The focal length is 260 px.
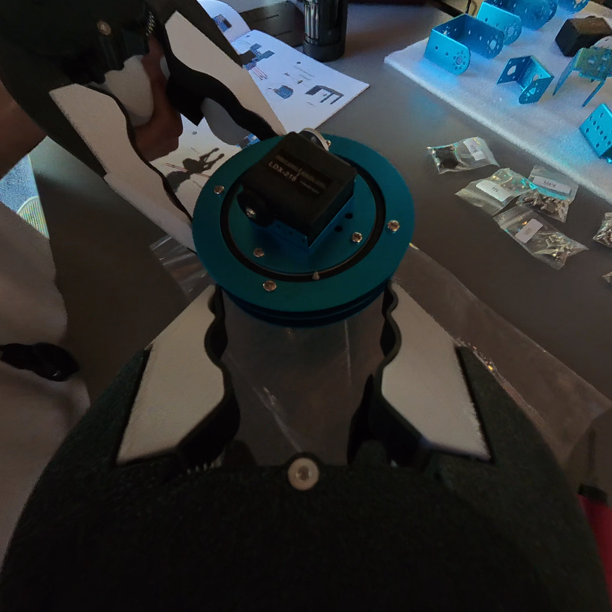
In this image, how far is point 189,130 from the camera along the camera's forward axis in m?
0.298

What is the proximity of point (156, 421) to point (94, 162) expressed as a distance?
0.140m

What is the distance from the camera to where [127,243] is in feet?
0.789

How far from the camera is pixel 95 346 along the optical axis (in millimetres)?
202

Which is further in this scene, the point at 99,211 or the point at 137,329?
the point at 99,211

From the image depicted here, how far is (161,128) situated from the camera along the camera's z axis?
0.189 meters

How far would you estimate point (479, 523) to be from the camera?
0.045 metres

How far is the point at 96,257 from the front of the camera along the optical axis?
0.773 ft

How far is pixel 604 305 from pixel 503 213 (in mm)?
101

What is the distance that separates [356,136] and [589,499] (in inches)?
13.19

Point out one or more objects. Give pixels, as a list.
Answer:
- clear plastic bag [534,359]

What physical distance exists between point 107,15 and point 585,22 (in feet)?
1.620

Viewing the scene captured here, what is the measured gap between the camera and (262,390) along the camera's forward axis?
0.183 metres

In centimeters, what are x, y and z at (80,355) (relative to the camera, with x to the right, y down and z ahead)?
(-17.2, 3.7, 20.0)

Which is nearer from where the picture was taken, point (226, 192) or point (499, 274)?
point (226, 192)

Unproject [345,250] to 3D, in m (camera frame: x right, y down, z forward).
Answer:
(0.020, -0.029, 0.132)

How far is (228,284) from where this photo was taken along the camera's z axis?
5.06 inches

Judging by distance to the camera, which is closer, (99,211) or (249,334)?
(249,334)
